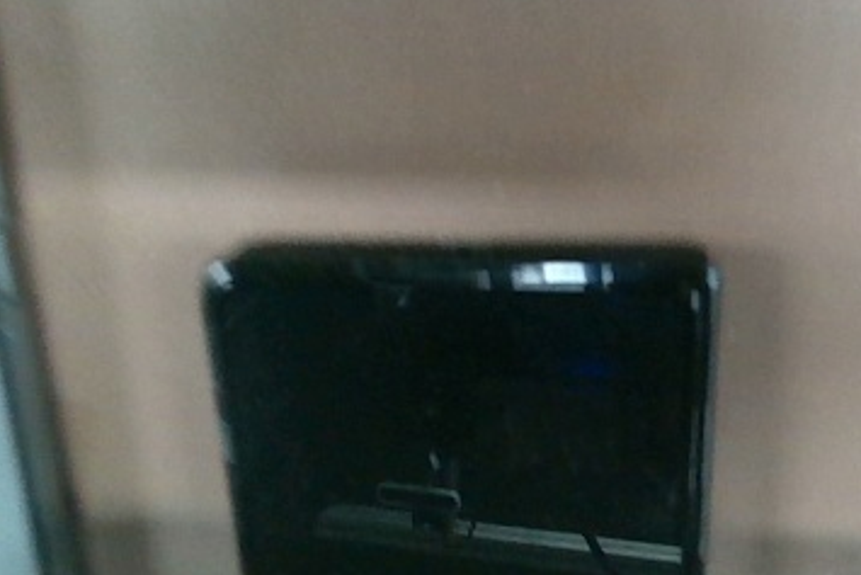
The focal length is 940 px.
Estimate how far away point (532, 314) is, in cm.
12.6
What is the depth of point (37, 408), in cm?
14.5
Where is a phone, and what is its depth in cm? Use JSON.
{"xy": [469, 428], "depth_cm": 13.3}
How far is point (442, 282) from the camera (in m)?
0.126
